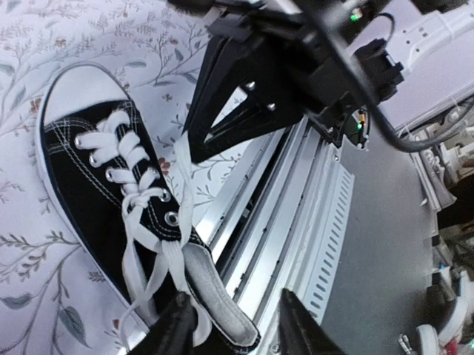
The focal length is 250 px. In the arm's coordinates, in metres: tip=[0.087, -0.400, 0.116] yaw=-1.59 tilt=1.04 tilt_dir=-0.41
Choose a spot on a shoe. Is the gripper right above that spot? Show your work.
Shoe: pixel (101, 173)
Where the gripper would land: (161, 295)
Error right in the image ≈ -0.060 m
Error up in the image ≈ 0.076 m
Image right, in the arm's axes = (cos(yaw), sin(yaw)) = (cos(-1.59), sin(-1.59)) = (-0.019, -1.000)
Image up, in the arm's axes = (-sin(yaw), cos(yaw)) = (1.000, -0.019)
Move = error right × image right + error up × image up = -0.060 × (-0.019, -1.000) + 0.076 × (1.000, -0.019) = (0.077, 0.059) m
Goal = tip + move = (0.087, -0.400) + (0.077, 0.059) = (0.164, -0.341) m
Length of the move = √(0.077² + 0.059²) = 0.097 m
Lined up (within 0.02 m)? 0.097 ≥ 0.02, so no
